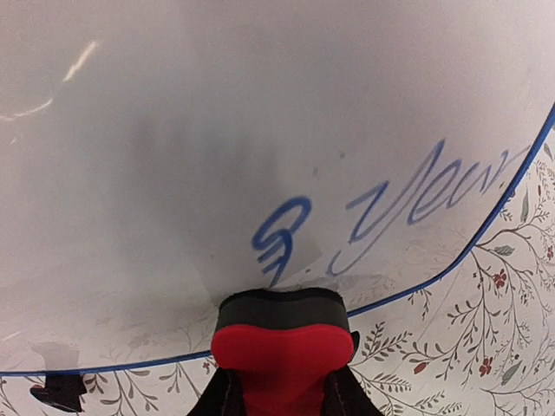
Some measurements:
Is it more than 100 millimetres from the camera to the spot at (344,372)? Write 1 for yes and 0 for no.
0

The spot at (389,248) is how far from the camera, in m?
Approximately 0.090 metres.

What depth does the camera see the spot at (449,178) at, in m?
Estimated at 0.074 metres.

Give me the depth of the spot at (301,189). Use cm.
About 6.1 centimetres from the camera.

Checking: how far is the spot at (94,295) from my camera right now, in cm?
6.7 centimetres or so.

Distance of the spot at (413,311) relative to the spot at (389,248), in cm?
Roughly 10.0 centimetres.

